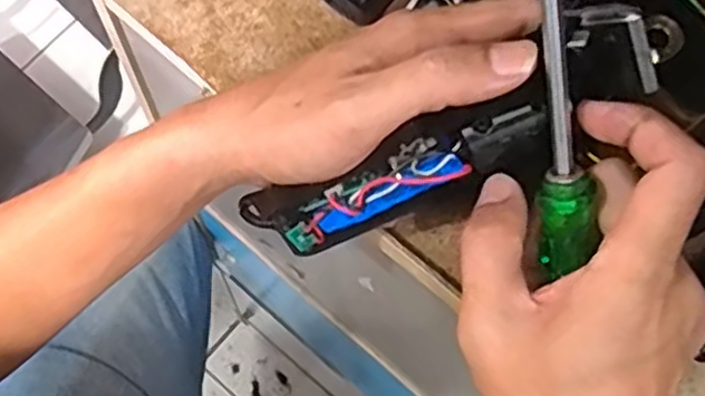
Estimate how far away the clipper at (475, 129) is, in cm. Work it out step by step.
Endpoints: (292, 251), (651, 46)
Physical size ≈ 17.1 cm
Apparent size = √((651 - 292)² + (251 - 46)²) = 413 px
Focal length ≈ 760 px
Depth = focal length · physical size / apparent size = 760 · 17.1 / 413 = 31.5 cm
